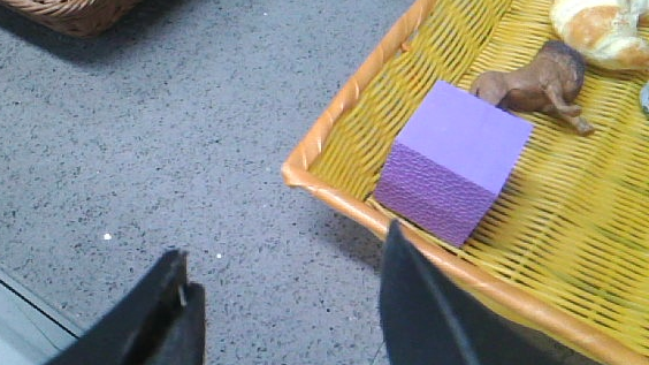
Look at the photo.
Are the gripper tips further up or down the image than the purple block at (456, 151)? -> Down
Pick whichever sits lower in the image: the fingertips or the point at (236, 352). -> The point at (236, 352)
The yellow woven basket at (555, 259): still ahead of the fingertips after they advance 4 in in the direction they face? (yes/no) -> Yes
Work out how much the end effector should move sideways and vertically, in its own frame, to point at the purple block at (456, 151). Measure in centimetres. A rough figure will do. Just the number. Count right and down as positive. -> (9, 5)
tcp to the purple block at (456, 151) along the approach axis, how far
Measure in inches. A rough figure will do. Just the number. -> 7
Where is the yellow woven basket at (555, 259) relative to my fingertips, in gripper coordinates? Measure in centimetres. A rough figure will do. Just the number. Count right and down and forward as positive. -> (16, 12, 19)
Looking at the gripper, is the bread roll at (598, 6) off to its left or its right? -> right
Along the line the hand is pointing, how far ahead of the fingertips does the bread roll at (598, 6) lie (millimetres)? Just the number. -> 324
